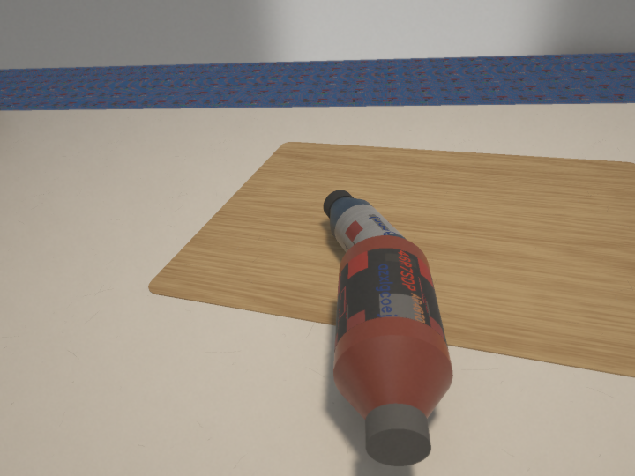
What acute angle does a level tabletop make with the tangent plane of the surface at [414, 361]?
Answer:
41 deg
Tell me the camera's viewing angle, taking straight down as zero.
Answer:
57 deg
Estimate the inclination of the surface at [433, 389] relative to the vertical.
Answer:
21 deg
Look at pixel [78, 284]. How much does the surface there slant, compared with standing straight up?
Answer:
90 deg
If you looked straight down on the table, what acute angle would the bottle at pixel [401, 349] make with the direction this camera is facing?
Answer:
6 deg
